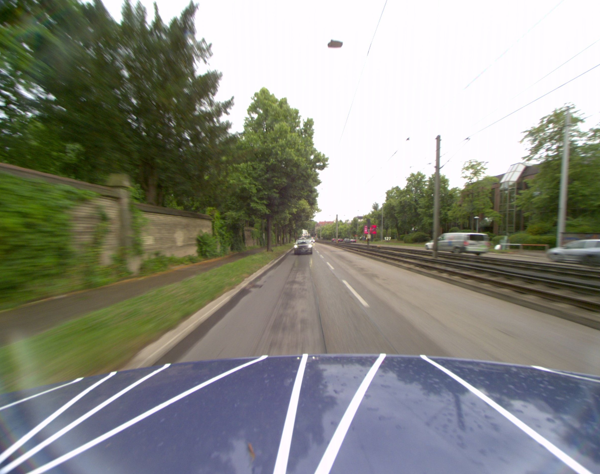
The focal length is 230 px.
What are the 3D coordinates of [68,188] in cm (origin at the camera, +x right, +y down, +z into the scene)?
(-601, -126, 615)

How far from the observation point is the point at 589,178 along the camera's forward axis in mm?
21920

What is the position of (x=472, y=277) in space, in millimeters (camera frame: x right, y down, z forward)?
(6927, 1627, 8997)

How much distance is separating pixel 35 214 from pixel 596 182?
3854 centimetres

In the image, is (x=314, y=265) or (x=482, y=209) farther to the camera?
(x=482, y=209)

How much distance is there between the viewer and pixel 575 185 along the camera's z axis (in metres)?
20.4

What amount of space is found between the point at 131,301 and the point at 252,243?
23.2 m

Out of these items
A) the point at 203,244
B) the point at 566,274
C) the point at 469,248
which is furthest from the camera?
the point at 469,248

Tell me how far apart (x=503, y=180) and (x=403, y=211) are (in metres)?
19.9

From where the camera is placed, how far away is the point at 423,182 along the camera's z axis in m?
48.5

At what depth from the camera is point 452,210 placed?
39.6m

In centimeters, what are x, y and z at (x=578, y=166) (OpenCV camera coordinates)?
(2638, -664, 2110)

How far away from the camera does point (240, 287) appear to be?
7.52 metres

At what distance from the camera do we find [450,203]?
1586 inches

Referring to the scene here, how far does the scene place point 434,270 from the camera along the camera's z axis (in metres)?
11.2

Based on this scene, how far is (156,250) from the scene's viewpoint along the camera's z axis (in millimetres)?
9559

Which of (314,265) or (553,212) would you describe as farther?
(553,212)

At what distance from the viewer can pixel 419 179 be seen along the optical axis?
161 ft

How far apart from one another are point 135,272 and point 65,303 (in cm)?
264

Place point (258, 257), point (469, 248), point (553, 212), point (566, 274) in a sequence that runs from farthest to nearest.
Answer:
1. point (553, 212)
2. point (469, 248)
3. point (258, 257)
4. point (566, 274)

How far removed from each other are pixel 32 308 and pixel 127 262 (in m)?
2.77

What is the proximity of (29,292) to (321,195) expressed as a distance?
1793 cm

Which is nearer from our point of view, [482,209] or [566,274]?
[566,274]
